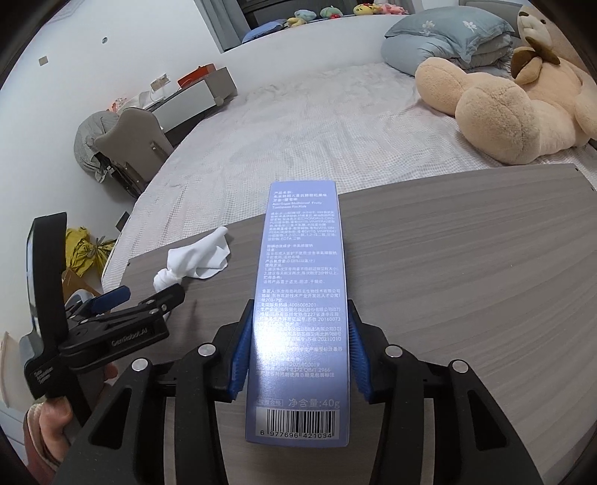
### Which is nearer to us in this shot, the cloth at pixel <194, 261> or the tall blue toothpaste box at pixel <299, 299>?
tall blue toothpaste box

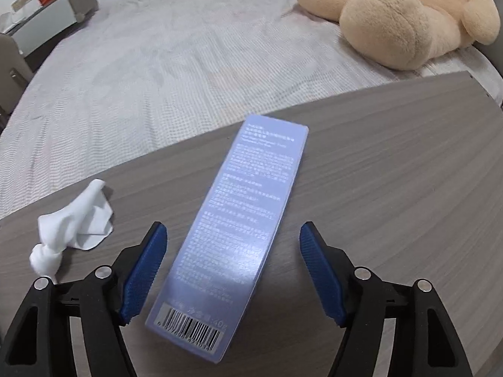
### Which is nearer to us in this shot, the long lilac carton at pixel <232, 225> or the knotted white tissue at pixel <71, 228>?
long lilac carton

